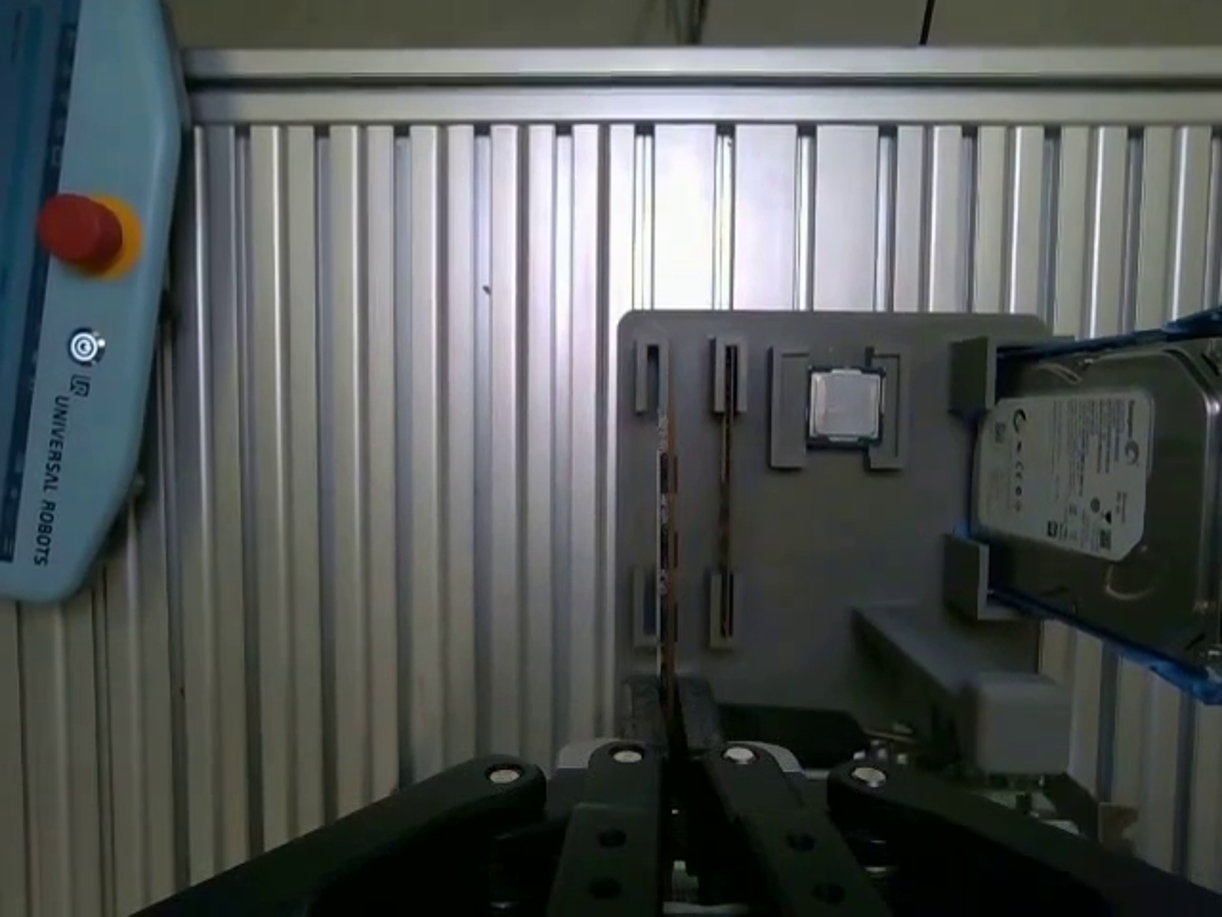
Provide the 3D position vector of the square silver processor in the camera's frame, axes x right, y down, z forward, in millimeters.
(109, -33, 351)
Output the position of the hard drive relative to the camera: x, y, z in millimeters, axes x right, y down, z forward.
(175, 15, 269)
